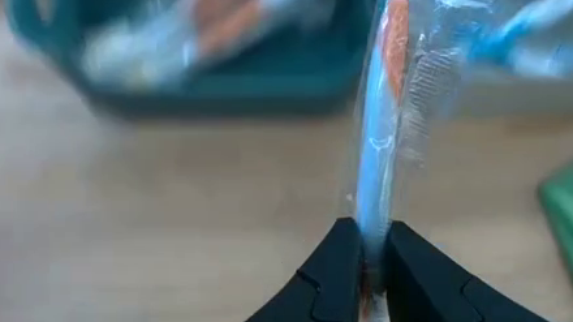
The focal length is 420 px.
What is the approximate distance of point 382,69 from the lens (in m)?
0.104

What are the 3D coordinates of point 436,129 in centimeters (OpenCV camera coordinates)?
(11.2, -2.3, 30.4)

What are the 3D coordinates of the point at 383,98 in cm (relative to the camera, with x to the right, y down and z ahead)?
(2.4, -1.5, 10.3)

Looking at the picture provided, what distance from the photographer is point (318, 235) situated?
0.861 feet

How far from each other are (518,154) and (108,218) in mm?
282

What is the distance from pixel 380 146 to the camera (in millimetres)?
103

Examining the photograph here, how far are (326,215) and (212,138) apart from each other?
91mm

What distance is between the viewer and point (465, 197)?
0.280 metres

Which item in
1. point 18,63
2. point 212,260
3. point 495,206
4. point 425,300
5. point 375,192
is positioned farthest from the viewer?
point 18,63

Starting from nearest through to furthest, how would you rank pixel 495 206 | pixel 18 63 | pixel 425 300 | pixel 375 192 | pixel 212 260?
1. pixel 425 300
2. pixel 375 192
3. pixel 212 260
4. pixel 495 206
5. pixel 18 63

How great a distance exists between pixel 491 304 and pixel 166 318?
209 millimetres

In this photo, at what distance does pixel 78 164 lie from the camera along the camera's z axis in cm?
27.3

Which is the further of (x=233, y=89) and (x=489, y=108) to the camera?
(x=489, y=108)

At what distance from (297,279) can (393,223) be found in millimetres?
36

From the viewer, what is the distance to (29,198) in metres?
0.261

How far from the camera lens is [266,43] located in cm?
32.2

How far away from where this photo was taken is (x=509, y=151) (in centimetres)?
29.8

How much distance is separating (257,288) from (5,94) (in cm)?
20.8

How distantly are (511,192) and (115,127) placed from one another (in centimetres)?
27.3

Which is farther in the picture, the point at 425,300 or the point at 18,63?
the point at 18,63

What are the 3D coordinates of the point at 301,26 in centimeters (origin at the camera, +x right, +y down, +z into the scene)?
(1.2, -10.3, 32.5)

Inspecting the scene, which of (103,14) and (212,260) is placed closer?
(212,260)

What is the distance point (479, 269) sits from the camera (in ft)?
0.838
